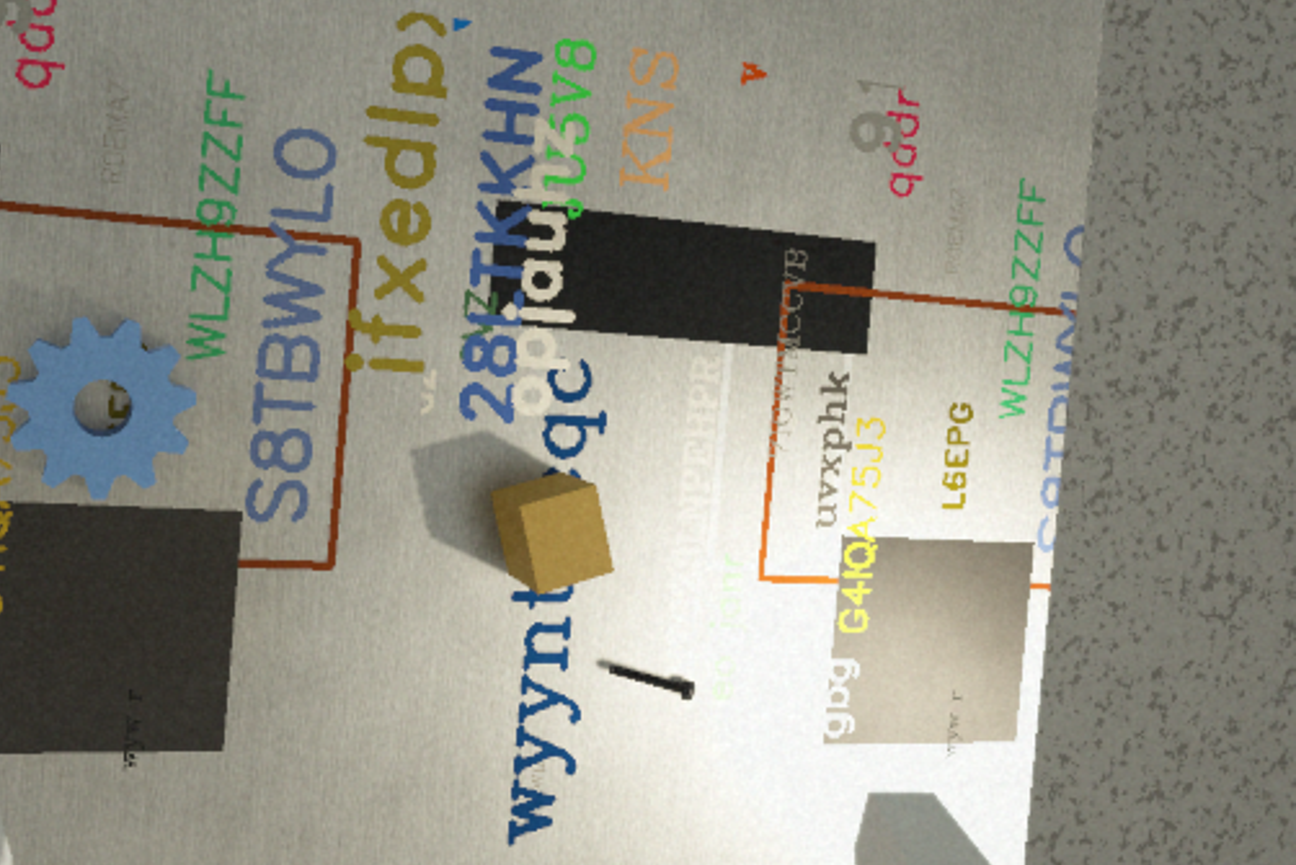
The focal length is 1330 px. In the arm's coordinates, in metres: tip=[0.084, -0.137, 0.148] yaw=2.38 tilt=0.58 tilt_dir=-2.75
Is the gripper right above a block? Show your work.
Block: at (553, 533)
Going straight down, the gripper lands at: (207, 484)
Gap right in the picture ≈ 0.085 m
Gap up in the picture ≈ -0.013 m
Picture right, in the arm's axes = (cos(yaw), sin(yaw)) = (cos(2.38), sin(2.38)) = (-0.724, 0.690)
Picture up, in the arm's axes = (-sin(yaw), cos(yaw)) = (-0.690, -0.724)
Move = gap right × picture right + gap up × picture up = 0.085 × (-0.724, 0.690) + (-0.013) × (-0.690, -0.724) = (-0.053, 0.068) m
New position = tip + move = (0.084, -0.137) + (-0.053, 0.068) = (0.031, -0.069) m
Length of the move = √((-0.053)² + 0.068²) = 0.086 m
Lined up (within 0.02 m)? 0.086 ≥ 0.02, so no
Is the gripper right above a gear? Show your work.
Gear: at (109, 445)
Going straight down, the gripper lands at: (207, 484)
Gap right in the picture ≈ -0.024 m
Gap up in the picture ≈ 0.013 m
Picture right, in the arm's axes = (cos(yaw), sin(yaw)) = (cos(2.38), sin(2.38)) = (-0.724, 0.690)
Picture up, in the arm's axes = (-sin(yaw), cos(yaw)) = (-0.690, -0.724)
Move = gap right × picture right + gap up × picture up = -0.024 × (-0.724, 0.690) + 0.013 × (-0.690, -0.724) = (0.008, -0.026) m
New position = tip + move = (0.084, -0.137) + (0.008, -0.026) = (0.092, -0.163) m
Length of the move = √(0.008² + (-0.026)²) = 0.027 m
Lined up (within 0.02 m)? 0.027 ≥ 0.02, so no
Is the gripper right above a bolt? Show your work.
Bolt: at (669, 685)
Going straight down, the gripper lands at: (207, 484)
Gap right in the picture ≈ 0.128 m
Gap up in the picture ≈ -0.062 m
Picture right, in the arm's axes = (cos(yaw), sin(yaw)) = (cos(2.38), sin(2.38)) = (-0.724, 0.690)
Picture up, in the arm's axes = (-sin(yaw), cos(yaw)) = (-0.690, -0.724)
Move = gap right × picture right + gap up × picture up = 0.128 × (-0.724, 0.690) + (-0.062) × (-0.690, -0.724) = (-0.050, 0.133) m
New position = tip + move = (0.084, -0.137) + (-0.050, 0.133) = (0.034, -0.004) m
Length of the move = √((-0.050)² + 0.133²) = 0.142 m
Lined up (within 0.02 m)? 0.142 ≥ 0.02, so no
